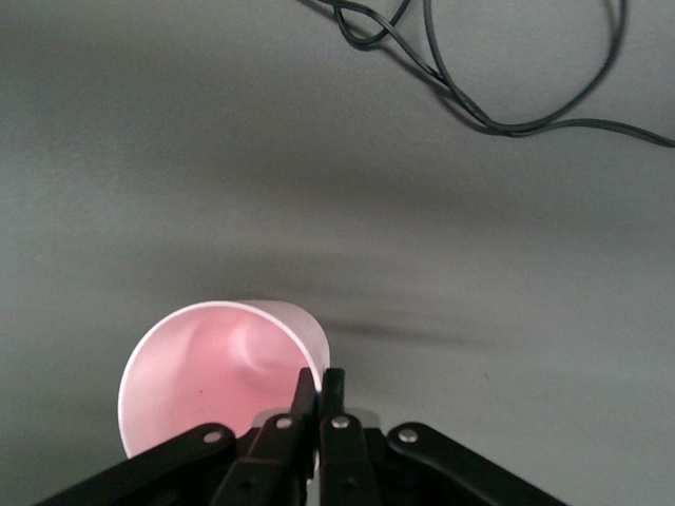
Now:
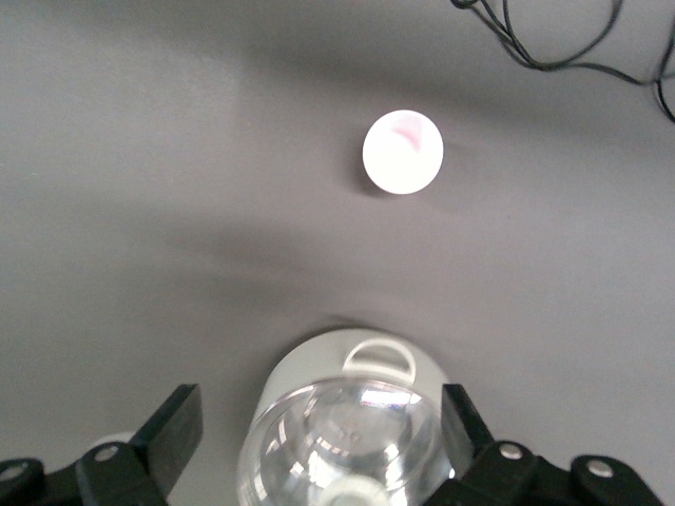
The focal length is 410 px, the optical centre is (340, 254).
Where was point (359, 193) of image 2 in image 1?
hidden
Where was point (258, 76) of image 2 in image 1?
[51, 181]
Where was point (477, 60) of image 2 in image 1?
[401, 129]
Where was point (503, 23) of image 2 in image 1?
[433, 67]
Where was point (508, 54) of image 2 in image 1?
[452, 115]
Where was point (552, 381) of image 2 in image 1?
out of view
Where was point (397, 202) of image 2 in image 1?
hidden
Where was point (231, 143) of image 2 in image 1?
[16, 290]
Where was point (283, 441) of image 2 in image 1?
out of view
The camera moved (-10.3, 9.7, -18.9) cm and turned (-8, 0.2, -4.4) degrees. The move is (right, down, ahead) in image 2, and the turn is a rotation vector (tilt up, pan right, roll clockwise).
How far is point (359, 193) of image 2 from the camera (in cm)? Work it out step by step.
Match in image 1: hidden, so can't triangulate
Depth ~ 48.2 cm
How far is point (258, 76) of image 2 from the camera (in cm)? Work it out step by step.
Match in image 1: (51, 181)
Lens distortion: small
With the camera's turn undone = (51, 181) rotated by (8, -0.2, 4.4) degrees = (46, 96)
Disparity in x = 46 - 258 = -212 px
Pixels from centre = 46 - 340 = -294 px
Depth = (focal length * move right - pixels from centre * move ahead) / disparity = (410 * (-10.3) - (-294) * (-18.9)) / (-212) = (-4223 - 5556.6) / (-212) = -9779.6 / (-212) = 46.1 cm
